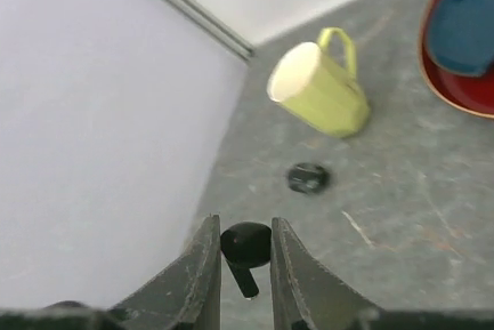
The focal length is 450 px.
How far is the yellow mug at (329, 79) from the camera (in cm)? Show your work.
Actual size ≈ 11.6 cm
Opposite edges: (288, 53), (368, 104)
Apparent size = √((368 - 288)² + (104 - 53)²) = 95 px
Distance = focal length · actual size / apparent size = 450 · 11.6 / 95 = 54.9 cm
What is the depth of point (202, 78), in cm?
92.2
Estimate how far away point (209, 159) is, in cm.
87.0
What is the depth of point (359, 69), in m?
0.62
